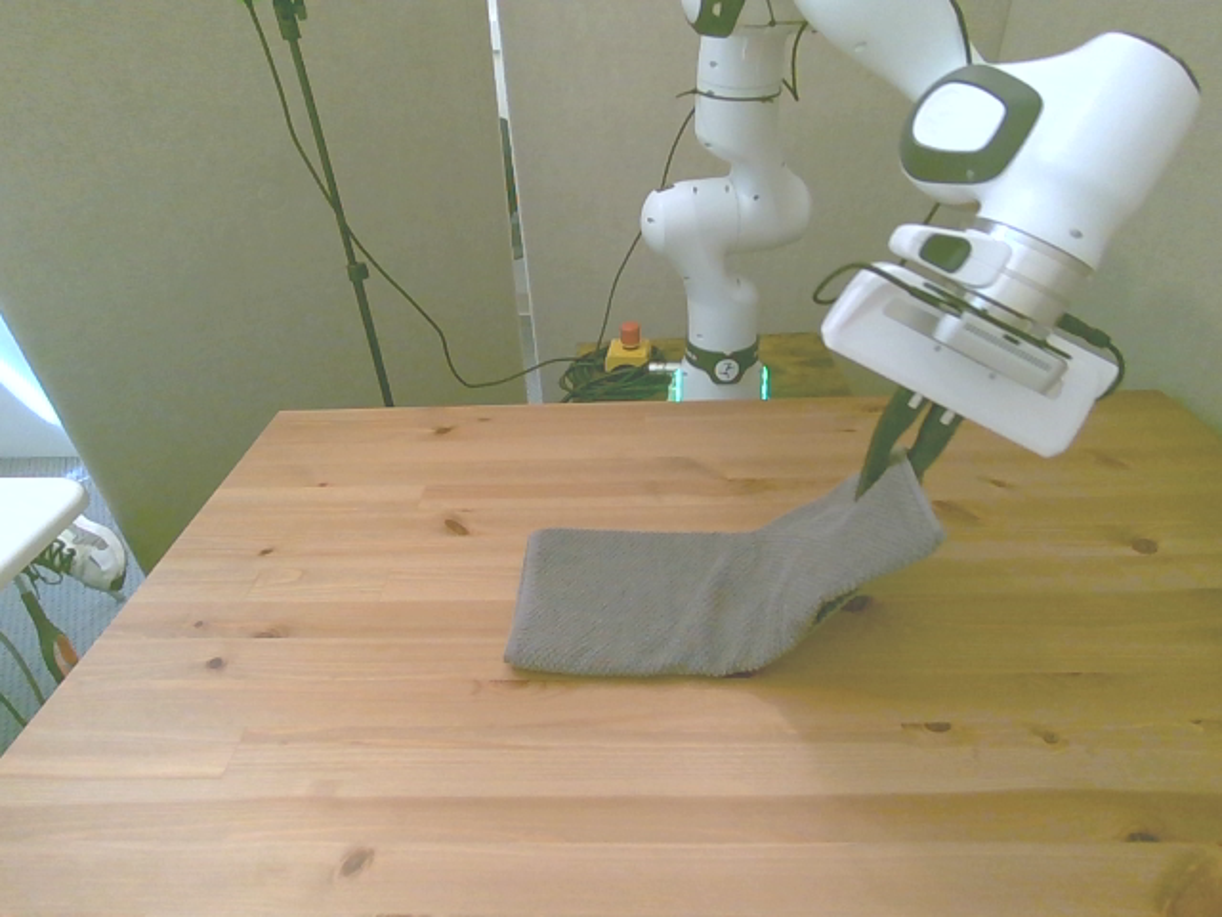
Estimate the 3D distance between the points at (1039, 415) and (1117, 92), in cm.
21.1
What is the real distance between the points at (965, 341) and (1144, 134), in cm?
15.7
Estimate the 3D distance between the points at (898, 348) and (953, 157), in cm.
13.5
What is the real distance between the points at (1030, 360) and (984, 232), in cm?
9.9
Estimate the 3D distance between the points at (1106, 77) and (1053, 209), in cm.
8.1
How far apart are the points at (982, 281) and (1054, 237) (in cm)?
4.8
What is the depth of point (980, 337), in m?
0.53
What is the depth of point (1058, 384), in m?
0.53
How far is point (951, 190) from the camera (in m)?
0.55
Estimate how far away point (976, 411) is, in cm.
54.7
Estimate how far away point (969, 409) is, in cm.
54.8
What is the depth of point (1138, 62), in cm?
45.3
